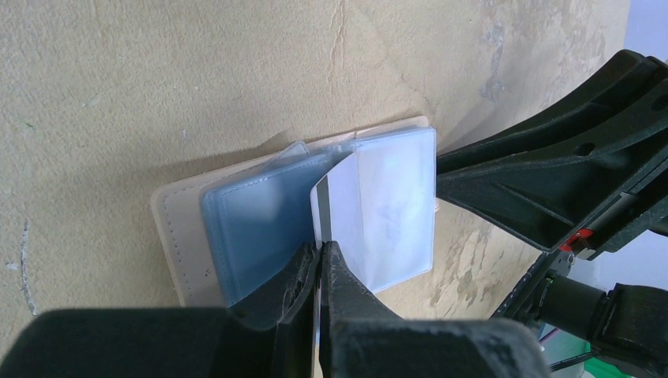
### Please report the distance between the lens and point (581,312).
a) 26.7 inches b) 8.2 inches c) 14.8 inches d) 48.1 inches
c)

### Give me the range from the camera to point (602,202).
a) 3.5 inches b) 6.8 inches
b)

### Taking depth into account, what's the distance between point (581,312) and point (246,287)?
a) 15.7 inches b) 9.3 inches c) 26.3 inches d) 5.5 inches
a)

### Is the distance from the camera to point (521,298) greater than the distance to point (250,129)?
a) No b) Yes
b)

### How much distance separates the camera from point (246,287)?
a) 2.7 inches b) 1.2 inches c) 0.6 inches d) 5.8 inches
d)

